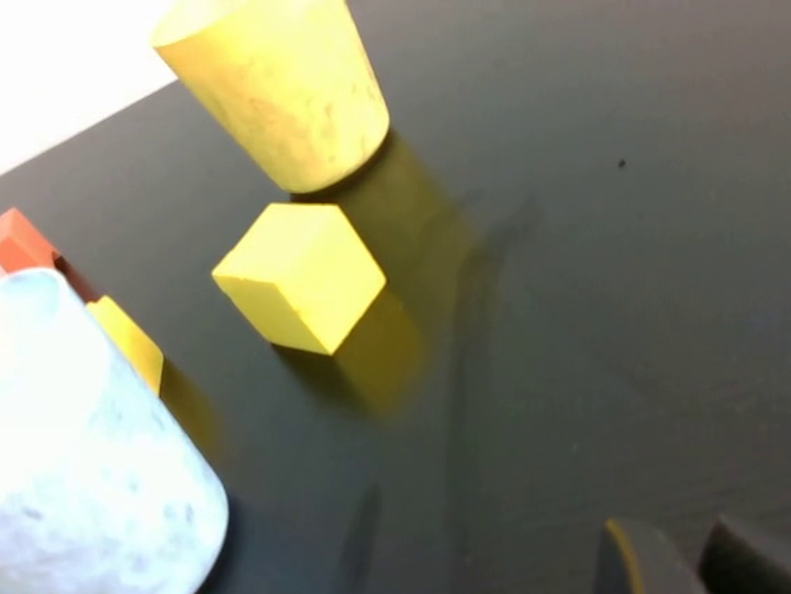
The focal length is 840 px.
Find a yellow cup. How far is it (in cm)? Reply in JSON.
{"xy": [280, 70], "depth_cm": 28.0}
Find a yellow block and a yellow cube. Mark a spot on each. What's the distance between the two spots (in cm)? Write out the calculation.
Yellow block: pixel (146, 358), depth ≈ 28.3 cm
Yellow cube: pixel (300, 274), depth ≈ 22.8 cm
Difference in the image plane ≈ 5.9 cm
Depth difference = 28.3 − 22.8 = 5.5 cm
Distance = √(difference in the image plane² + depth difference²) = √(5.9² + 5.5²) = 8.1 cm
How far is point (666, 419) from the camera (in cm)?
17.4
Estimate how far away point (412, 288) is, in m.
0.245
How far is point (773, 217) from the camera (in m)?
0.194
